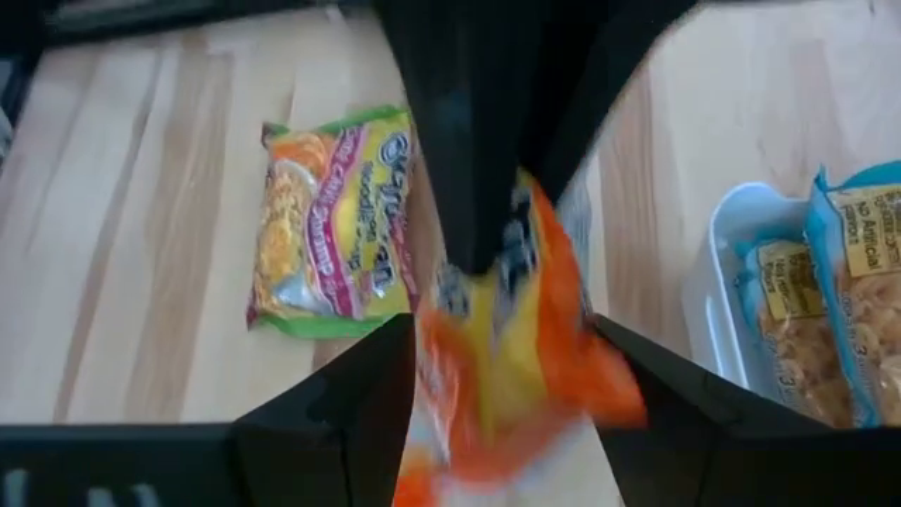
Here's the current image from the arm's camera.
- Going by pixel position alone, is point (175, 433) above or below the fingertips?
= below
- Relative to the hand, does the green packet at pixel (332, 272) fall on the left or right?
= left
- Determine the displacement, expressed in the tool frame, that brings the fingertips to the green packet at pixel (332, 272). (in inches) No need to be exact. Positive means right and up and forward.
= [-3, -2, 6]
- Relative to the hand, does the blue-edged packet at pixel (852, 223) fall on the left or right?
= right
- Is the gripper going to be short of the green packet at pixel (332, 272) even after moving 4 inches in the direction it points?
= yes
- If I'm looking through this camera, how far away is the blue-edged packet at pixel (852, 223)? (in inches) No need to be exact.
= 7
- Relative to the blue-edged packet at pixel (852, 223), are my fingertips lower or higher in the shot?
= lower
